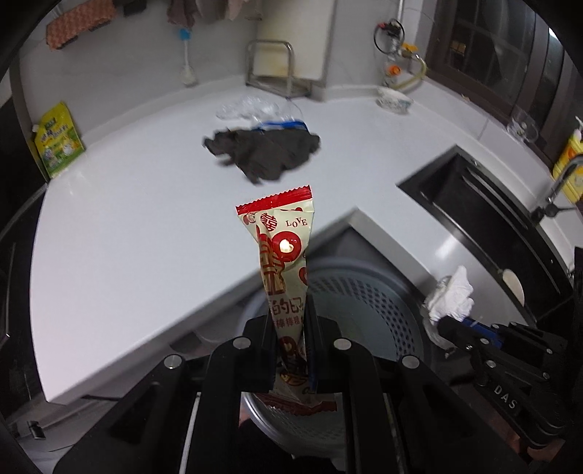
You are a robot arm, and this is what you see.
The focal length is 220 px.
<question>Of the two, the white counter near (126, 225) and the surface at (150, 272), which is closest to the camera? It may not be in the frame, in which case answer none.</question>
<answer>the surface at (150, 272)</answer>
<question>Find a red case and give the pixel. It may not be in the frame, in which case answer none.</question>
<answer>none</answer>
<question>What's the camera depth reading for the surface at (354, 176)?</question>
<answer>0.313 metres</answer>
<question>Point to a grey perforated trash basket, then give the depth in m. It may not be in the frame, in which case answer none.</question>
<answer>(368, 291), 0.332 metres</answer>
